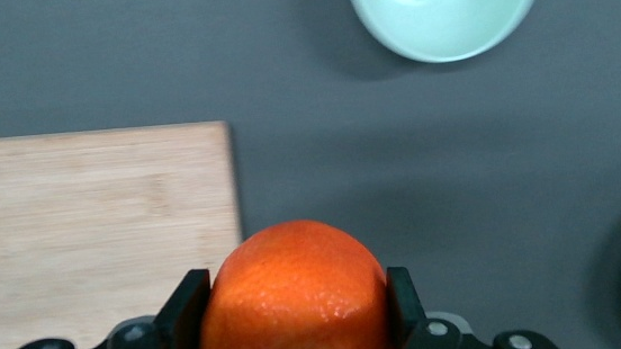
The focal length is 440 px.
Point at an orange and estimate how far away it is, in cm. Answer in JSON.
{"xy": [296, 333], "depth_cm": 13.0}
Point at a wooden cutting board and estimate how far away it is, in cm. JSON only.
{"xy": [87, 225], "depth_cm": 34.0}
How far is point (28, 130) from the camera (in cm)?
32.9
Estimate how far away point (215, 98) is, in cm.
34.4
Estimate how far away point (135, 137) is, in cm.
32.9
